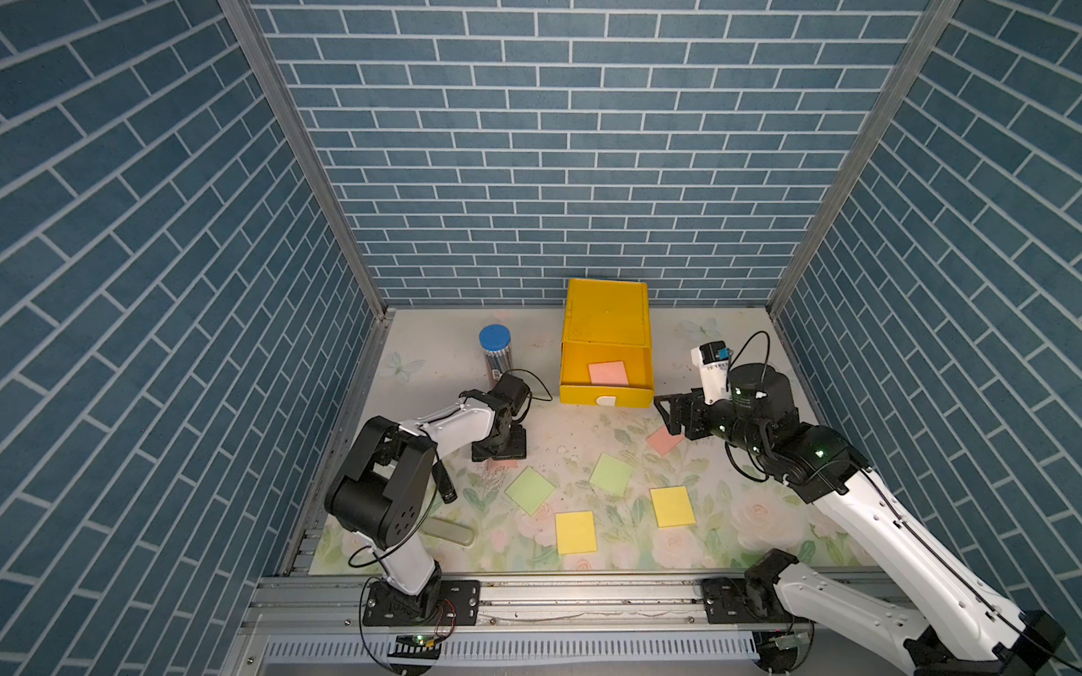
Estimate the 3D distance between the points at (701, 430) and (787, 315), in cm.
77.8
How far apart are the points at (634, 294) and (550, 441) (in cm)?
39.4
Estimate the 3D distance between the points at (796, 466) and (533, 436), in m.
0.597
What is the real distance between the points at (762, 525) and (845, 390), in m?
0.386
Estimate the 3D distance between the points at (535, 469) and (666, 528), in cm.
29.7
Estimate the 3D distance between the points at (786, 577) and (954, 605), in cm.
27.0
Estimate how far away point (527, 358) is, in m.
1.113
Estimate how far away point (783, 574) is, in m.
0.649
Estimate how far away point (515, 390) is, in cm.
78.0
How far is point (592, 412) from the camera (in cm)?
101.4
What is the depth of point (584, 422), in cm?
99.6
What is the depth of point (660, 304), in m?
1.263
